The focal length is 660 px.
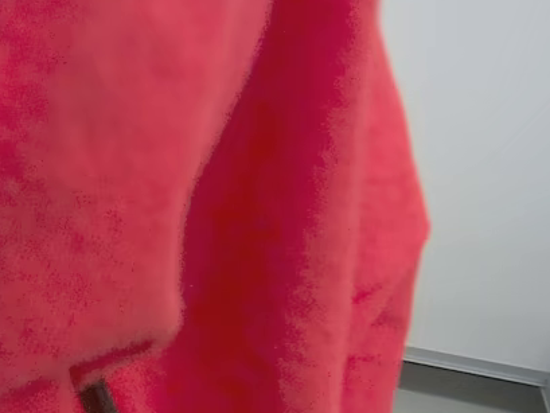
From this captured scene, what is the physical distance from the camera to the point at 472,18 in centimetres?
61.1

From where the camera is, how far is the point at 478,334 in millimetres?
759

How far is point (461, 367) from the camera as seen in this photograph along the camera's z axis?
0.782 m

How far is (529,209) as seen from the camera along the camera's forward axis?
0.686 meters

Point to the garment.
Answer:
(62, 101)
